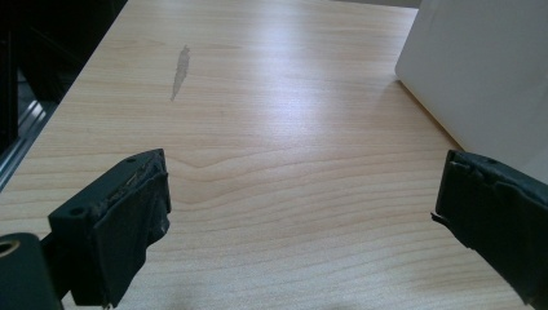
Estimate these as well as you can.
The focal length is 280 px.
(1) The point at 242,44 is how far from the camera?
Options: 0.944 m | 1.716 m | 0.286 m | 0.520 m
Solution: 0.286 m
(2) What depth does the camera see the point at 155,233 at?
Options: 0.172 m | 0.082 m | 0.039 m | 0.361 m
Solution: 0.082 m
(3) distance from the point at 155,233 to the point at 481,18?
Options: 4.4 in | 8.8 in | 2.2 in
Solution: 8.8 in
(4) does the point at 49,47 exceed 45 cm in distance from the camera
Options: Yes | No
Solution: Yes
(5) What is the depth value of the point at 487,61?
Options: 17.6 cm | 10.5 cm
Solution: 17.6 cm
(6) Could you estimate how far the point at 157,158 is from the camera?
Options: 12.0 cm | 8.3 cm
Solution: 8.3 cm
